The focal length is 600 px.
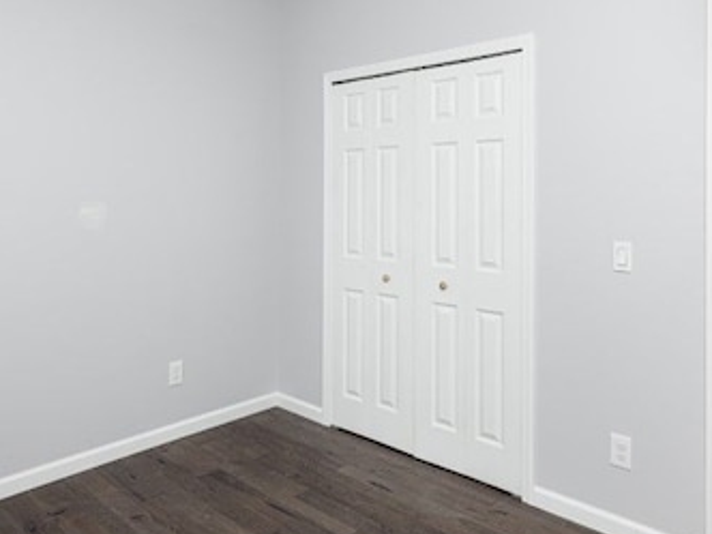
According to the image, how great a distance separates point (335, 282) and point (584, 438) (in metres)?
1.58

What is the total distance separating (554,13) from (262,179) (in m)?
1.99

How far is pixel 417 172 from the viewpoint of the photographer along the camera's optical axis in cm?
311

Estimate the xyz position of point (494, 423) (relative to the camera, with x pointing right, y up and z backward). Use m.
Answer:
(0.65, -0.72, -2.95)

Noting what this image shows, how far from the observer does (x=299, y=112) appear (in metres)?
3.68

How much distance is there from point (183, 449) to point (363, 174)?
180 cm

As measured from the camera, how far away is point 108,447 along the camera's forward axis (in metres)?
3.16

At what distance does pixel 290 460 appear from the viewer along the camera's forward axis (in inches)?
128

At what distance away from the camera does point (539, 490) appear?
2.79 m

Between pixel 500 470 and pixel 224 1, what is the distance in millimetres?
2955

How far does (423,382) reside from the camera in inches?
127

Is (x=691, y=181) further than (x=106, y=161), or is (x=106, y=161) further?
(x=106, y=161)

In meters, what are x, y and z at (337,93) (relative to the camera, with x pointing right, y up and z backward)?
(-0.11, 1.04, -3.44)

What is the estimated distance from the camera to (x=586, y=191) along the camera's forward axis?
2.52 m

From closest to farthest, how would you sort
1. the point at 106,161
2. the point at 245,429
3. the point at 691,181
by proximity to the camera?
the point at 691,181, the point at 106,161, the point at 245,429

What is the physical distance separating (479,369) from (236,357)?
1.53m

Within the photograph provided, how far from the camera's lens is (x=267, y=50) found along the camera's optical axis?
12.1 feet

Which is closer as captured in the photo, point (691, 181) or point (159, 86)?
point (691, 181)

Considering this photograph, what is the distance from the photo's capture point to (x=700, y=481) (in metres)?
2.35

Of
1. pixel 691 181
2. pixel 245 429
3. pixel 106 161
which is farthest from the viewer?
pixel 245 429

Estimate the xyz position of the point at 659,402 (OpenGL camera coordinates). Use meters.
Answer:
(1.17, -0.51, -2.43)

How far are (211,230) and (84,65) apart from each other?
3.74 ft

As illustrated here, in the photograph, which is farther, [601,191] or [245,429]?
[245,429]
